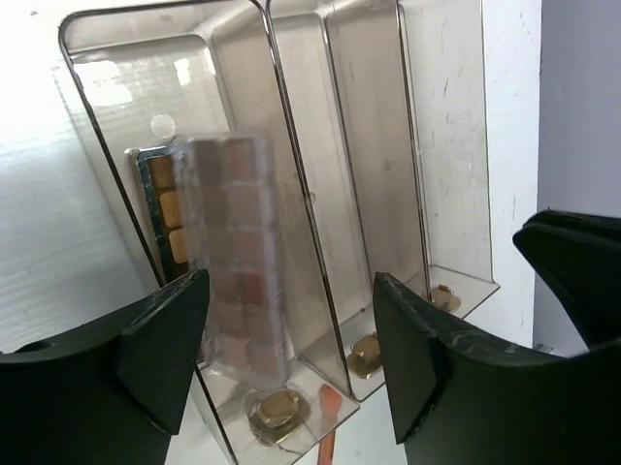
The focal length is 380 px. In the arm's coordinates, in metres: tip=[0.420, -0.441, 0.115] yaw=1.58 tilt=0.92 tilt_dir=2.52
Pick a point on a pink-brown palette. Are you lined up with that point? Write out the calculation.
Pink-brown palette: at (238, 263)
Where the gripper would land if it went straight down: (226, 252)
Offset right in the picture ≈ 0.004 m
Offset up in the picture ≈ -0.005 m
Picture right, in the arm's axes = (cos(yaw), sin(yaw)) = (cos(1.58), sin(1.58)) = (-0.009, 1.000)
Picture up, in the arm's axes = (-sin(yaw), cos(yaw)) = (-1.000, -0.009)
Move = offset right × picture right + offset up × picture up = 0.004 × (-0.009, 1.000) + (-0.005) × (-1.000, -0.009) = (0.005, 0.004) m
Goal = tip + move = (0.420, -0.441) + (0.005, 0.004) = (0.425, -0.437) m
Length of the move = √(0.005² + 0.004²) = 0.006 m
Lined up (within 0.02 m)? 0.006 < 0.02, so yes
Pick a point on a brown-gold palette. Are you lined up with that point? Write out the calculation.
Brown-gold palette: at (160, 207)
Where the gripper would land if it went straight down: (226, 252)
Offset right in the picture ≈ -0.023 m
Offset up in the picture ≈ 0.022 m
Picture right, in the arm's axes = (cos(yaw), sin(yaw)) = (cos(1.58), sin(1.58)) = (-0.009, 1.000)
Picture up, in the arm's axes = (-sin(yaw), cos(yaw)) = (-1.000, -0.009)
Move = offset right × picture right + offset up × picture up = -0.023 × (-0.009, 1.000) + 0.022 × (-1.000, -0.009) = (-0.022, -0.023) m
Goal = tip + move = (0.420, -0.441) + (-0.022, -0.023) = (0.398, -0.464) m
Length of the move = √((-0.022)² + (-0.023)²) = 0.032 m
Lined up (within 0.02 m)? 0.032 ≥ 0.02, so no
